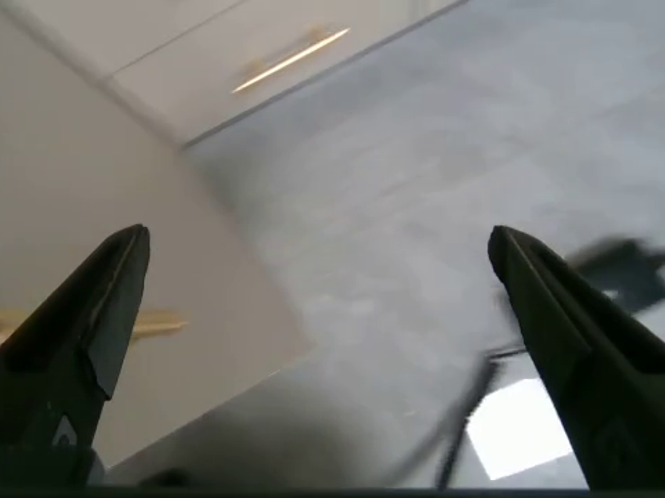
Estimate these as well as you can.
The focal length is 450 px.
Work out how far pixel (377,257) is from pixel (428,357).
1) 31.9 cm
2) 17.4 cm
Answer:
2
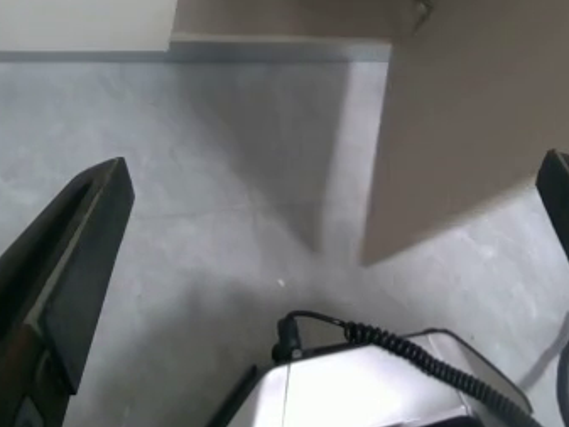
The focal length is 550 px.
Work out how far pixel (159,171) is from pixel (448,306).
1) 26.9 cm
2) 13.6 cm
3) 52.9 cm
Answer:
3
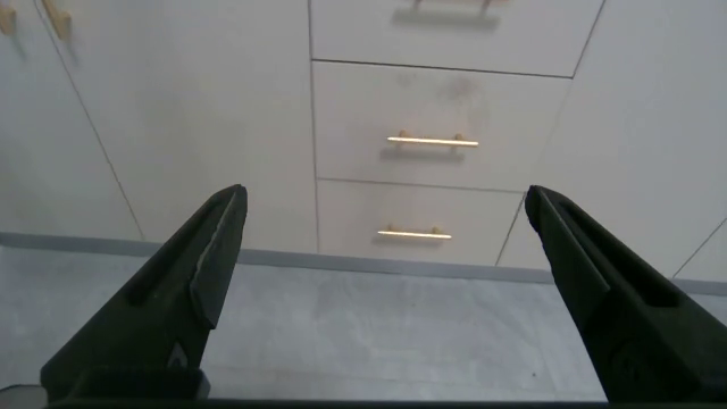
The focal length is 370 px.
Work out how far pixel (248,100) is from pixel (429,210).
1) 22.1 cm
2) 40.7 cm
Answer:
2
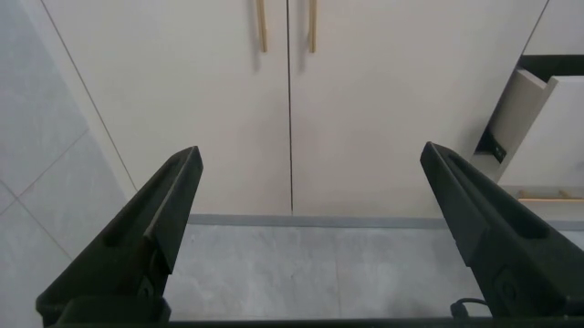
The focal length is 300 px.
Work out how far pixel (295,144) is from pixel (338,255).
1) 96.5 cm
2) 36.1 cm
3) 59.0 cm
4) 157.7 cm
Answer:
2
